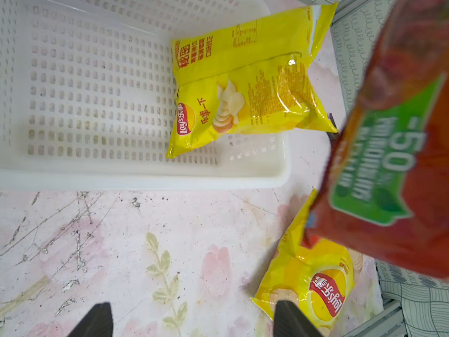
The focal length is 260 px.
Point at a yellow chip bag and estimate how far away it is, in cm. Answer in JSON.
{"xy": [308, 276], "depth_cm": 39.5}
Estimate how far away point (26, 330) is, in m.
0.26
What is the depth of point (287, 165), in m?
0.34
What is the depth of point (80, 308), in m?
0.28
